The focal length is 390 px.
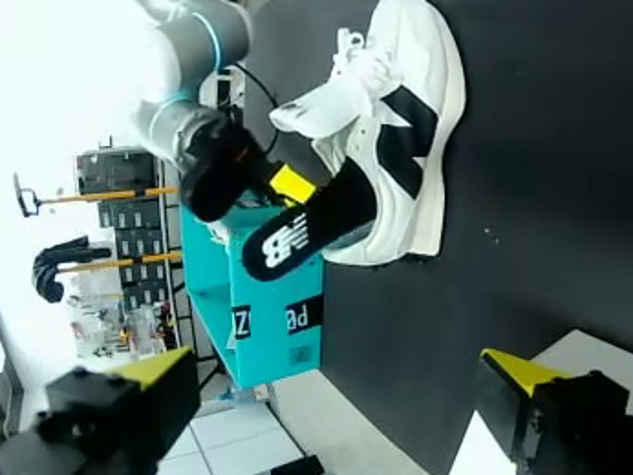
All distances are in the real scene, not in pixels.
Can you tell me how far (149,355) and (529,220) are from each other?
3.810 metres

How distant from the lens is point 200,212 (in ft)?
1.411

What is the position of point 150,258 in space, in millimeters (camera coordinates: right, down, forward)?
(-1216, 162, 2647)

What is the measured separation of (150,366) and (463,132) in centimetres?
34.8

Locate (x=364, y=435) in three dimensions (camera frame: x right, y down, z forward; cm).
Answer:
(27.2, 116.5, 203.3)

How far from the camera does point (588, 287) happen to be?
25.5cm

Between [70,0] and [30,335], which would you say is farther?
[30,335]

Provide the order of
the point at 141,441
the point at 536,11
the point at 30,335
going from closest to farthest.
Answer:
the point at 141,441, the point at 536,11, the point at 30,335

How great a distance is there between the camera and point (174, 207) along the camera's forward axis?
3.127 meters

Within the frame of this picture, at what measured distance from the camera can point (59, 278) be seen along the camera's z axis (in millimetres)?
2931

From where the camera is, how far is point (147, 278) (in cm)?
282.0

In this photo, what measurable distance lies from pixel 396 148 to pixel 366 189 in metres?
0.047

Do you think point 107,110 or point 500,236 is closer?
point 500,236

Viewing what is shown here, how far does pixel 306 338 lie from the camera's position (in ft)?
2.128

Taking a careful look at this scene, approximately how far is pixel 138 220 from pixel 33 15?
2043 millimetres

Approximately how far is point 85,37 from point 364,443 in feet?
11.893

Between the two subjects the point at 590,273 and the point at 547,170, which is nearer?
the point at 590,273

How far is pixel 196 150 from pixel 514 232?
1.163 feet

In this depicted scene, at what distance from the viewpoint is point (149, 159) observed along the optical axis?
104.92 inches

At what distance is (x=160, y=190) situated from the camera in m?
2.455

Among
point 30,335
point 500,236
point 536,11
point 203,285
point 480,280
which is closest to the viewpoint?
point 536,11

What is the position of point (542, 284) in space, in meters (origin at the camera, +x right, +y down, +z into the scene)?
(0.197, 0.043, 0.295)

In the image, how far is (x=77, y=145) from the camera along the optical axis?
8.875 ft
